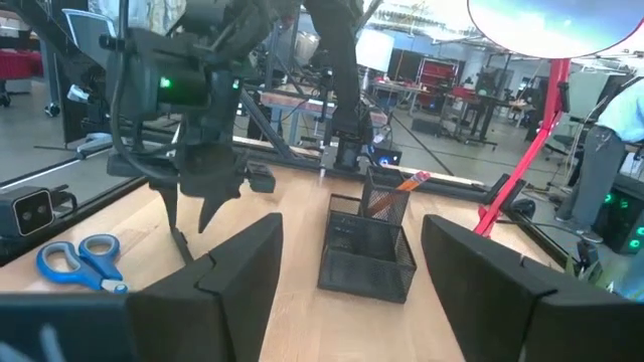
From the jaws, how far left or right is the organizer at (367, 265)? 1.7 inches to the right or so.
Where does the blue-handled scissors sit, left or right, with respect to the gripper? Confirmed: left.
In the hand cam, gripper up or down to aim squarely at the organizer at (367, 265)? Direction: down.
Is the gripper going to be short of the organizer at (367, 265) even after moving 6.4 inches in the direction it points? Yes.
